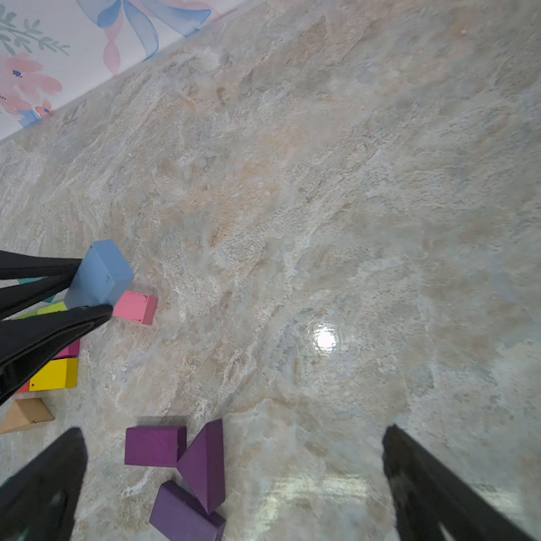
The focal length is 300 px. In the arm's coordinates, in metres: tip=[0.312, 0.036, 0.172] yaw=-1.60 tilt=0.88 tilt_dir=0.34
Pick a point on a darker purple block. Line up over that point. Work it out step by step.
Darker purple block: at (154, 444)
Where the gripper would land: (323, 408)
Error right in the image ≈ -0.149 m
Error up in the image ≈ -0.031 m
Image right, in the arm's axes = (cos(yaw), sin(yaw)) = (cos(-1.60), sin(-1.60)) = (-0.029, -1.000)
Image up, in the arm's axes = (-sin(yaw), cos(yaw)) = (1.000, -0.029)
Move = error right * image right + error up * image up = -0.149 * (-0.029, -1.000) + (-0.031) * (1.000, -0.029) = (-0.027, 0.150) m
Target = tip + move = (0.312, 0.036) + (-0.027, 0.150) = (0.285, 0.186) m
Length of the move = sqrt((-0.027)^2 + 0.150^2) = 0.152 m
Lined up before moving (within 0.02 m)? 0.152 >= 0.02, so no
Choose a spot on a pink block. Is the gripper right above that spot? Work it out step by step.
Pink block: at (136, 307)
Where the gripper would land: (323, 408)
Error right in the image ≈ -0.183 m
Error up in the image ≈ 0.087 m
Image right, in the arm's axes = (cos(yaw), sin(yaw)) = (cos(-1.60), sin(-1.60)) = (-0.029, -1.000)
Image up, in the arm's axes = (-sin(yaw), cos(yaw)) = (1.000, -0.029)
Move = error right * image right + error up * image up = -0.183 * (-0.029, -1.000) + 0.087 * (1.000, -0.029) = (0.092, 0.180) m
Target = tip + move = (0.312, 0.036) + (0.092, 0.180) = (0.404, 0.216) m
Length of the move = sqrt(0.092^2 + 0.180^2) = 0.202 m
Lined up (within 0.02 m)? 0.202 >= 0.02, so no
